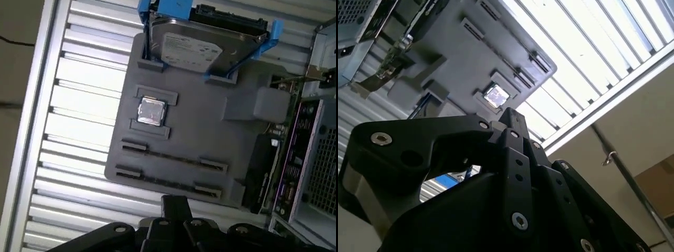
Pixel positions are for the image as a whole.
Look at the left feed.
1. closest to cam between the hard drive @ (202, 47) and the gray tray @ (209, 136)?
It's the hard drive.
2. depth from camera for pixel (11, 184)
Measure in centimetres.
36.0 cm or so.
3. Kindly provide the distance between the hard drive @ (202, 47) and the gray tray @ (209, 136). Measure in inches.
They're about 5.5 in apart.
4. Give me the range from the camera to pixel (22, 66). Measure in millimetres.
Depth: 1139 mm.
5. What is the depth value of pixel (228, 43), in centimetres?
24.1 cm.
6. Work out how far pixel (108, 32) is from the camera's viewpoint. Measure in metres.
The camera is 0.369 m from pixel (108, 32).
